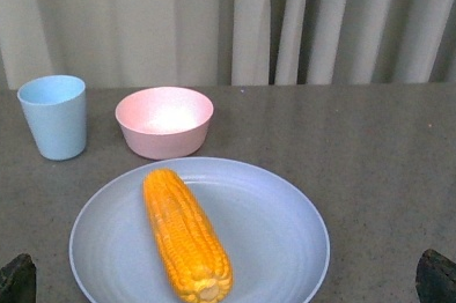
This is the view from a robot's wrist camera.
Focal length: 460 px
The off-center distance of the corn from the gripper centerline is 0.1 inches to the left.
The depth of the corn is 13.8 inches.
